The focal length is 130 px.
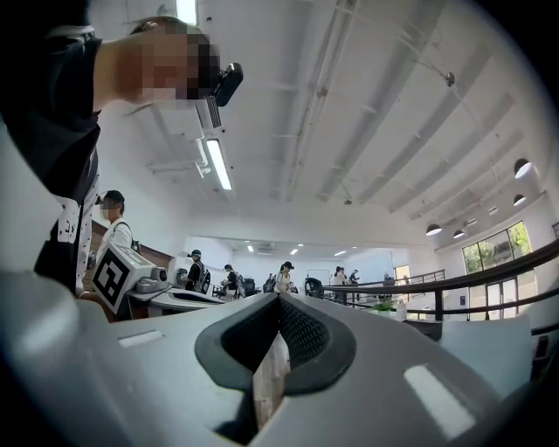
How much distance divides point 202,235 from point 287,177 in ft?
9.479

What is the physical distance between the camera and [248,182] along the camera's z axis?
3431 mm

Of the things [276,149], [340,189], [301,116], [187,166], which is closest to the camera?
[301,116]

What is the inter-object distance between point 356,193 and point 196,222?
203.95 inches

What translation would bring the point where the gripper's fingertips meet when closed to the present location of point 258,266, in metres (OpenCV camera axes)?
(-0.892, 1.684, 5.667)

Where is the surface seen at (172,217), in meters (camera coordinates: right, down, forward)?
(-2.779, -0.269, 2.948)

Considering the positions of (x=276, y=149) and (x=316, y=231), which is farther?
(x=316, y=231)

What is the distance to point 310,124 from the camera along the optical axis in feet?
6.223

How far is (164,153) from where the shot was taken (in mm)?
2153

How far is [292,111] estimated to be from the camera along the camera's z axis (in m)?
1.802

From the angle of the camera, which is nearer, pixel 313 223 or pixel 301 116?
pixel 301 116

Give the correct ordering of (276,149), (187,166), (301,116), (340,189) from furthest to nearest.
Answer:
(340,189) > (276,149) > (187,166) > (301,116)

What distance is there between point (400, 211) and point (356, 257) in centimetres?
306.4

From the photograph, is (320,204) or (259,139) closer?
(259,139)

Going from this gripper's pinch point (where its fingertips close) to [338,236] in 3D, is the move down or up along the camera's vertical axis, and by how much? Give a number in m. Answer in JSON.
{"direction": "down", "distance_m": 0.205}

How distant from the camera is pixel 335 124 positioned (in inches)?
79.99

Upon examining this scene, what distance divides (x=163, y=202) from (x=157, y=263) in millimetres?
1514

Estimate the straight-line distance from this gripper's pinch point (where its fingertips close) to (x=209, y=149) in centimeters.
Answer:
241.8

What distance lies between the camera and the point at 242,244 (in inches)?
229.73

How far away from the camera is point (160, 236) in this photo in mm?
2570

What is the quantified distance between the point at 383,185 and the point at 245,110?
13.287ft

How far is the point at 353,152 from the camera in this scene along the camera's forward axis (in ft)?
8.303

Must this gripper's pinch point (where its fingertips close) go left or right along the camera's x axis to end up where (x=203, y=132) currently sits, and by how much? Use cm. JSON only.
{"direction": "left", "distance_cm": 105.5}

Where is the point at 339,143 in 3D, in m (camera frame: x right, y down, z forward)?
(1.306, -1.807, 2.408)

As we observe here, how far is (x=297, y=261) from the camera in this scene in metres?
6.105

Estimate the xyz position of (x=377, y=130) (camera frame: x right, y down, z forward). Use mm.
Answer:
(1883, -1848, 1819)

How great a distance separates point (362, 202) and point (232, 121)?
4.567 meters
